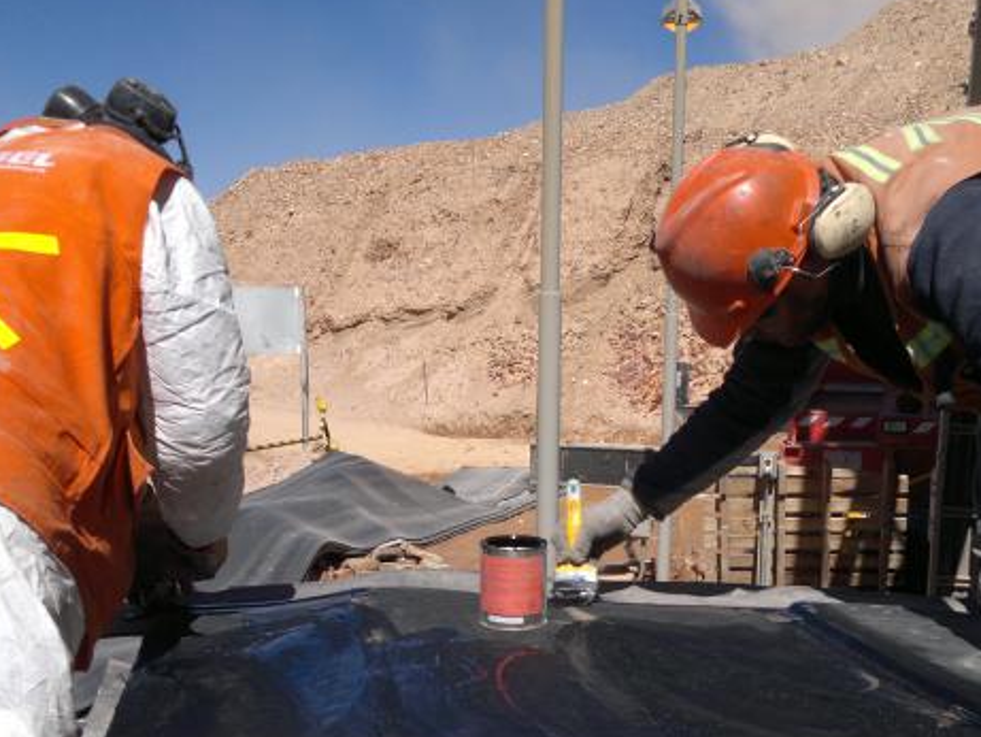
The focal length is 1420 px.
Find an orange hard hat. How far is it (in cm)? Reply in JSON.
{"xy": [737, 233], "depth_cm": 180.7}
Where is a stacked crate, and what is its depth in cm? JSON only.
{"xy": [811, 527], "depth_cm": 400.6}
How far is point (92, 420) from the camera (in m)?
1.39
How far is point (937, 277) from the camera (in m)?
1.66
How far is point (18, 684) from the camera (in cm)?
126.1
